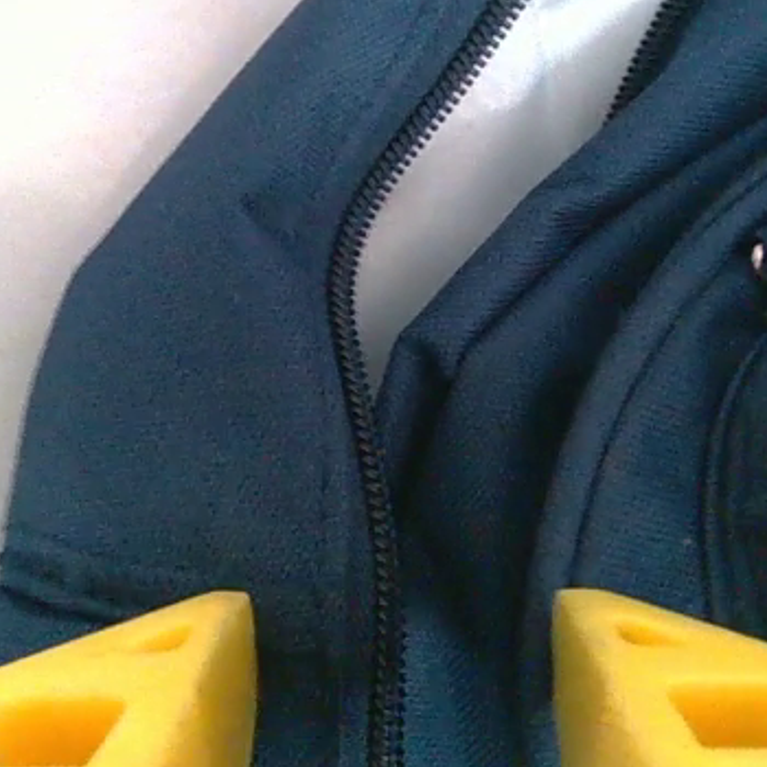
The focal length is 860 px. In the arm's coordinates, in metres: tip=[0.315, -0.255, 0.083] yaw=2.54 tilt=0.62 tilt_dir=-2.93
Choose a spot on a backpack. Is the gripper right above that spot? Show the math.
Backpack: pixel (189, 406)
Spot straight below the gripper: (397, 625)
Offset right in the picture: about -0.017 m
Offset up in the picture: about 0.022 m
Picture right, in the arm's axes = (cos(yaw), sin(yaw)) = (cos(2.54), sin(2.54)) = (-0.824, 0.566)
Picture up, in the arm's axes = (-sin(yaw), cos(yaw)) = (-0.566, -0.824)
Move = offset right * picture right + offset up * picture up = -0.017 * (-0.824, 0.566) + 0.022 * (-0.566, -0.824) = (0.002, -0.028) m
Goal = tip + move = (0.315, -0.255) + (0.002, -0.028) = (0.317, -0.283) m
Distance to move = sqrt(0.002^2 + (-0.028)^2) = 0.028 m
Lined up (within 0.02 m)? 0.028 >= 0.02, so no
